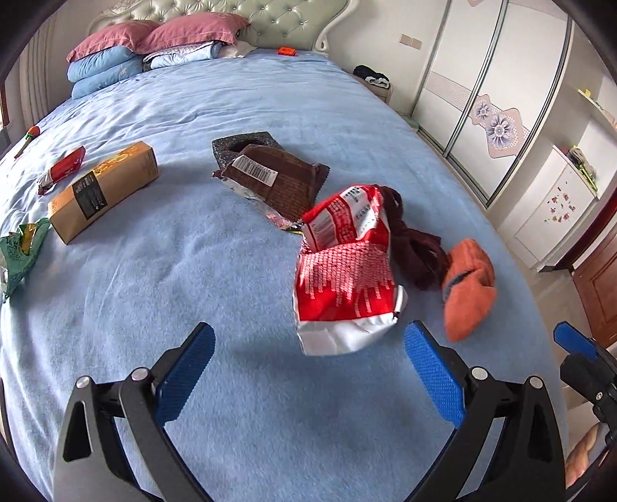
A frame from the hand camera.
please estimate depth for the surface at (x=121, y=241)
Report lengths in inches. 5.8
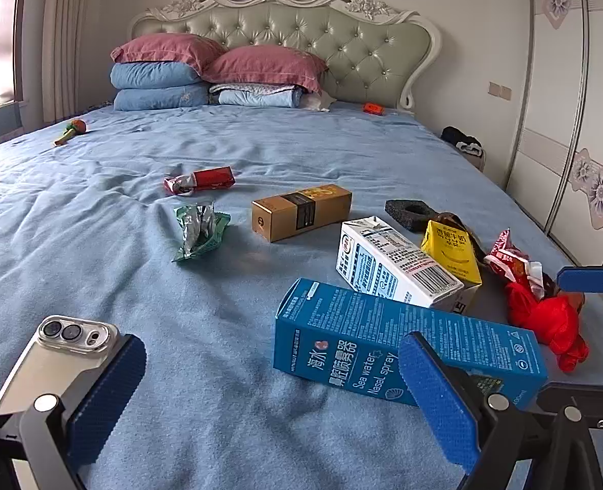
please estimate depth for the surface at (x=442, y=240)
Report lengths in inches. 12.0
